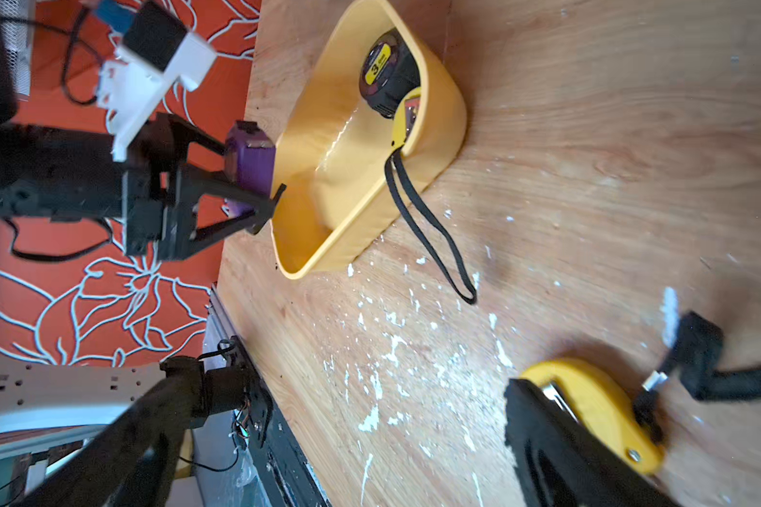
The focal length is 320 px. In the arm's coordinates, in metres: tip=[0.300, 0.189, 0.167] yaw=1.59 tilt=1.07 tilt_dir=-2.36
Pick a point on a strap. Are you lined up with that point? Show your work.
Strap: at (394, 159)
Going straight down, the gripper lands at: (563, 348)
Error right in the image ≈ -0.064 m
Error up in the image ≈ 0.111 m
Image right, in the arm's axes = (cos(yaw), sin(yaw)) = (cos(1.59), sin(1.59)) = (-0.019, 1.000)
Image up, in the arm's axes = (-sin(yaw), cos(yaw)) = (-1.000, -0.019)
Move = error right × image right + error up × image up = -0.064 × (-0.019, 1.000) + 0.111 × (-1.000, -0.019) = (-0.110, -0.066) m
Goal = tip + move = (0.300, 0.189) + (-0.110, -0.066) = (0.190, 0.123) m
Distance to move = √((-0.110)² + (-0.066)²) = 0.128 m
Lined up (within 0.02 m)? 0.128 ≥ 0.02, so no
